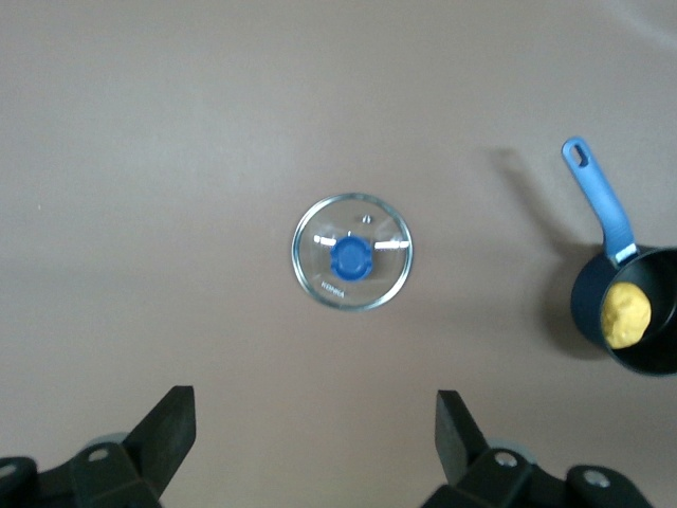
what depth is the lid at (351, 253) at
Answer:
53.9 cm.
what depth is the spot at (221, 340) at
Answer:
62.6 cm.
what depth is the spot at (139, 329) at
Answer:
62.8 cm.
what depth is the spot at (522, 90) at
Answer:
56.0 cm.
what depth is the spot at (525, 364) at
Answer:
61.7 cm.
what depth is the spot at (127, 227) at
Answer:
60.5 cm.
